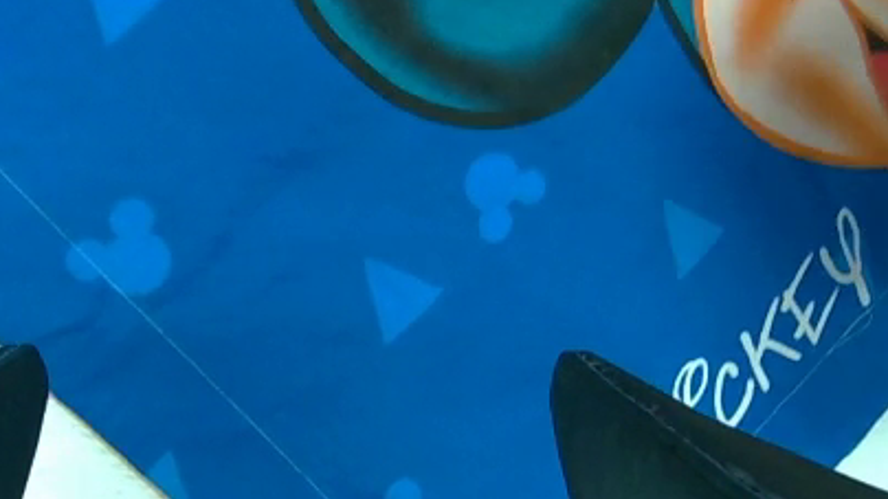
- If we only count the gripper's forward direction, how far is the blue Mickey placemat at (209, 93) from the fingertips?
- The blue Mickey placemat at (209, 93) is 6.6 in ahead.
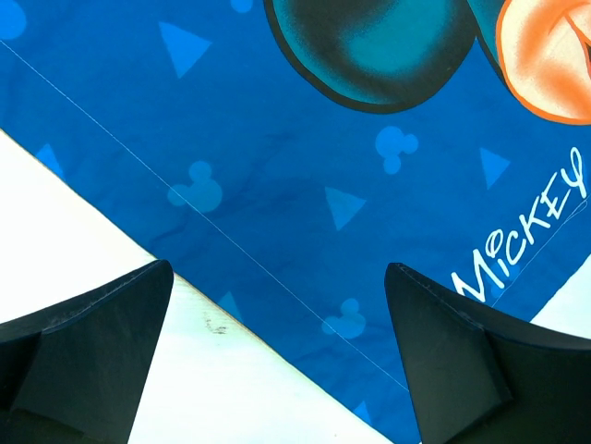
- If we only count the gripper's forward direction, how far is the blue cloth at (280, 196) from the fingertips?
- The blue cloth at (280, 196) is 4.1 in ahead.
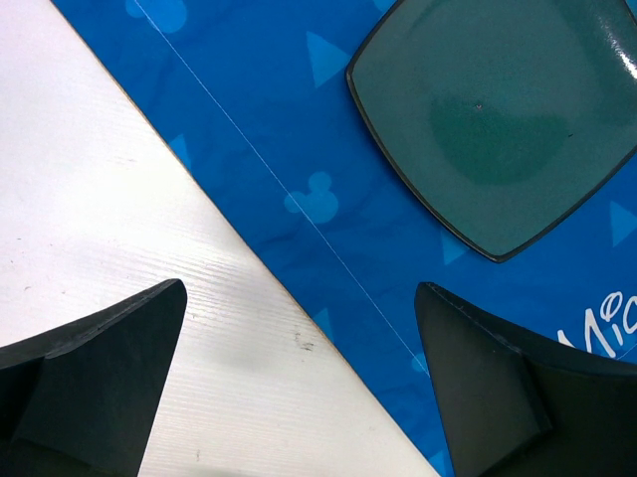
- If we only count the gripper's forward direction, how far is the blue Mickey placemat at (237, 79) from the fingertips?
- The blue Mickey placemat at (237, 79) is 6.3 in ahead.
